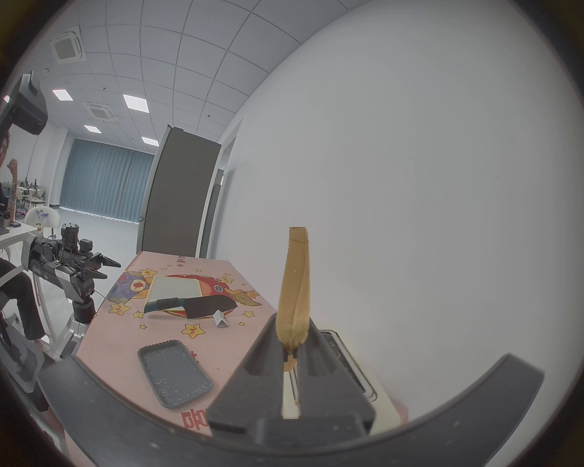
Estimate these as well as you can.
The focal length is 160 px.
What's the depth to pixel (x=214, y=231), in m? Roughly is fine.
1.59 m

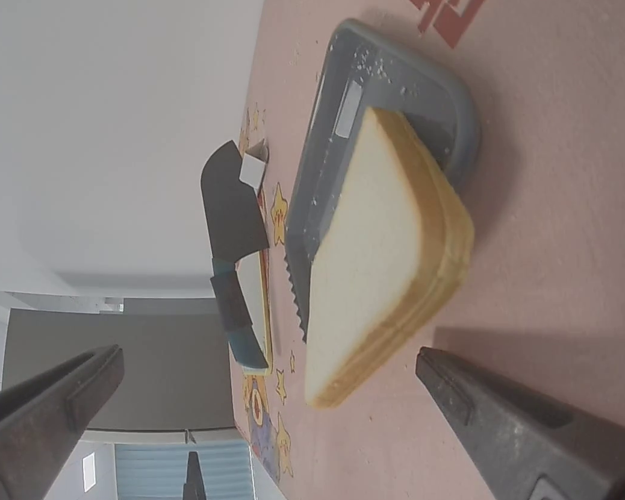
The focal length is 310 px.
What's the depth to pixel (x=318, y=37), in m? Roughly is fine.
0.18 m

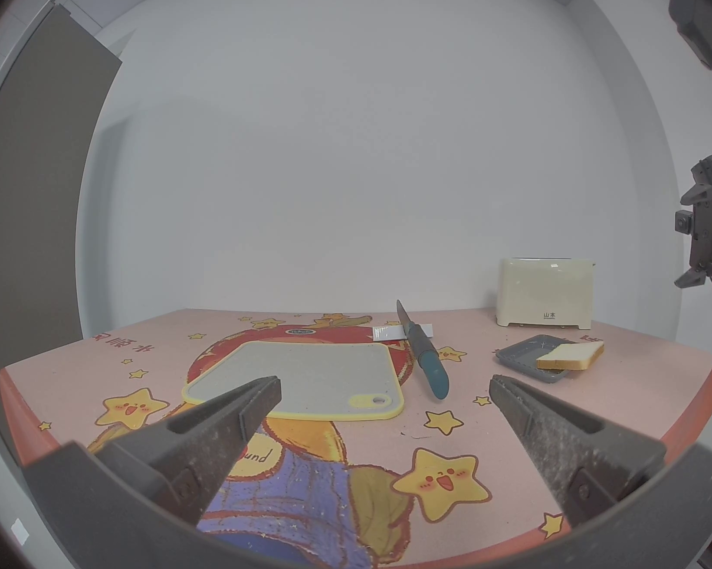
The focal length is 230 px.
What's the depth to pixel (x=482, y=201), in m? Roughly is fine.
0.62 m

